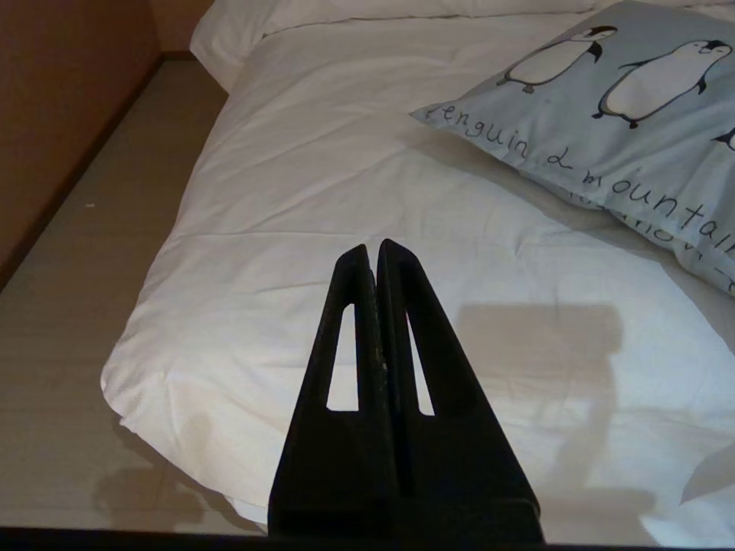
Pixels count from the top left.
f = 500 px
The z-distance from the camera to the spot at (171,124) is 179.4 centimeters.
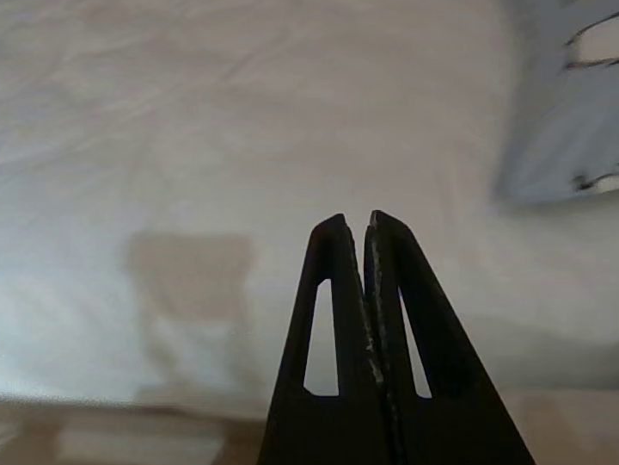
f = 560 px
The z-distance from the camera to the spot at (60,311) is 61.7 centimeters.
